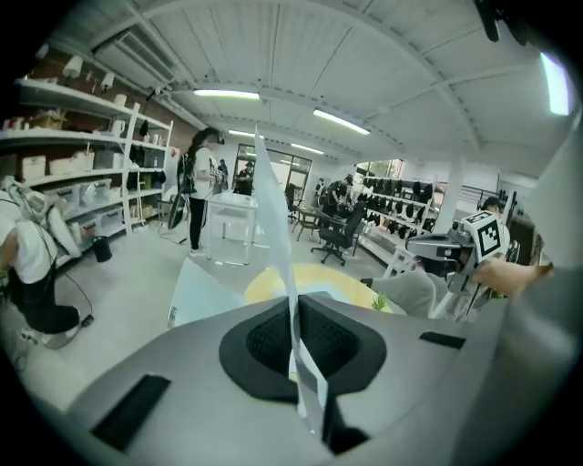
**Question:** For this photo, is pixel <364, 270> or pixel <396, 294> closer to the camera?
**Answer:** Pixel <396, 294>

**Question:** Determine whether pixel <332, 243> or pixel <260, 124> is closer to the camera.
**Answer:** Pixel <332, 243>

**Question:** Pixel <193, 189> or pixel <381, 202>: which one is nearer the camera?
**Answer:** Pixel <193, 189>

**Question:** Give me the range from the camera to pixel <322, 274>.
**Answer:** 0.65 metres

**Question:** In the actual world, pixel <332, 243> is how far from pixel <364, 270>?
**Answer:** 0.83 metres

